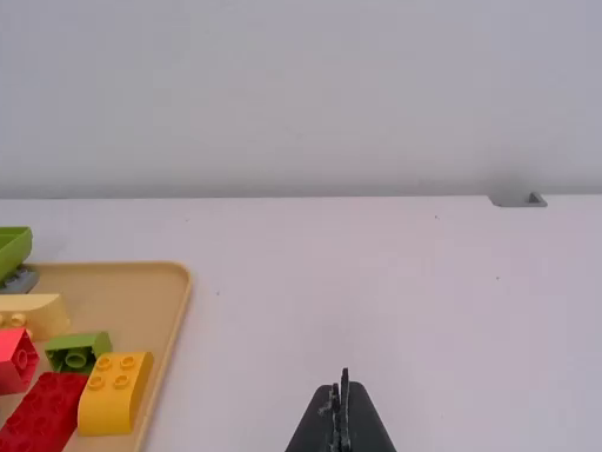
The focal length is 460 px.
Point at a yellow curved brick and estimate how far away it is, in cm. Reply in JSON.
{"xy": [114, 394], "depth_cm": 28.8}
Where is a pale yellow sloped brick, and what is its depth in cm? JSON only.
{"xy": [32, 311], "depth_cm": 34.3}
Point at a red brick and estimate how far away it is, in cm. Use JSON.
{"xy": [37, 426], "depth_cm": 27.1}
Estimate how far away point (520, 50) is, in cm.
51.2
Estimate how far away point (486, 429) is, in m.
0.294
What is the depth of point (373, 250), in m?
0.462
